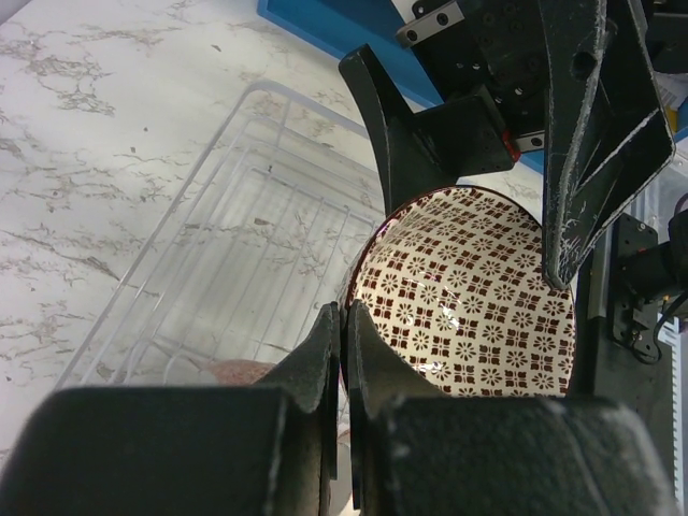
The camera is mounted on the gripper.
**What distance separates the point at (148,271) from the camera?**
~37.7 cm

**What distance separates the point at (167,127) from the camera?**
~43.4 cm

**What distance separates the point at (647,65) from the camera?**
~15.7 cm

